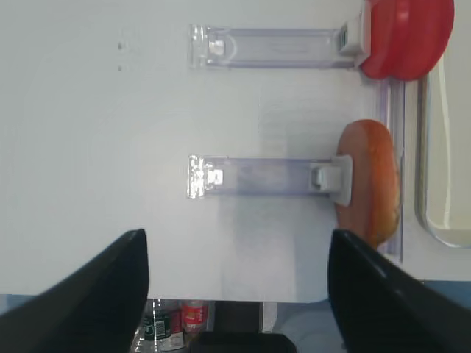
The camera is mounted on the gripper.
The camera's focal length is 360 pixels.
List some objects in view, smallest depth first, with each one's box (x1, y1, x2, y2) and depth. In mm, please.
orange toy bread bun: [336, 120, 400, 248]; 227 mm
red plastic toy: [361, 0, 454, 80]; 247 mm
clear plastic rail: [188, 155, 353, 204]; 276 mm
clear plastic rail: [189, 25, 355, 68]; 320 mm

